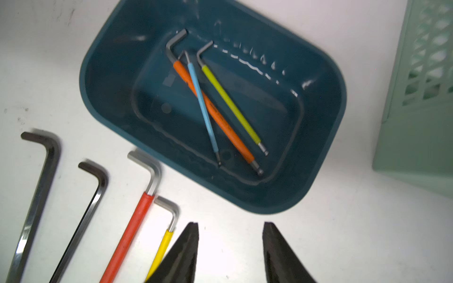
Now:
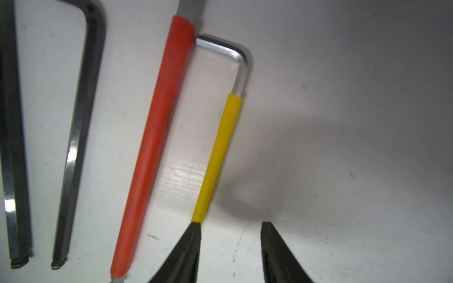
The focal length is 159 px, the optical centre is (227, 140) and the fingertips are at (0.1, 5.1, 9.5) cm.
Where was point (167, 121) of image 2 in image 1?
[131, 240]
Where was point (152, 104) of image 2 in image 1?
[126, 229]
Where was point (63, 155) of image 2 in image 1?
[60, 253]
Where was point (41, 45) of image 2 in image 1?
[67, 187]
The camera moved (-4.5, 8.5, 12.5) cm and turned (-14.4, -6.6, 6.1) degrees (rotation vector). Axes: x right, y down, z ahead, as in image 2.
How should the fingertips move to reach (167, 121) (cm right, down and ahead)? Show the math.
Same point in image 1: (131, 240)
Lens distortion: small, but non-square pixels can throw off triangulation
Depth by eye ≈ 10.6 cm
Right of the camera = (x - centre x) · depth / focal length = (167 - 227) · 10.6 / 159 = -4.0 cm
Down from the camera = (y - centre y) · depth / focal length = (121 - 140) · 10.6 / 159 = -1.3 cm
Offset = (right, down, depth) - fingertips = (-4.0, -1.3, 10.6) - (0.1, 5.1, 9.5) = (-4.1, -6.4, 1.1) cm
Between the fingers? no
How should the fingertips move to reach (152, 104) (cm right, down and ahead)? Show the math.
Same point in image 1: (126, 229)
Lens distortion: small, but non-square pixels can throw off triangulation
Depth by eye ≈ 10.2 cm
Right of the camera = (x - centre x) · depth / focal length = (152 - 227) · 10.2 / 159 = -4.8 cm
Down from the camera = (y - centre y) · depth / focal length = (104 - 140) · 10.2 / 159 = -2.3 cm
Offset = (right, down, depth) - fingertips = (-4.8, -2.3, 10.2) - (0.1, 5.1, 9.5) = (-4.9, -7.4, 0.7) cm
Between the fingers? no
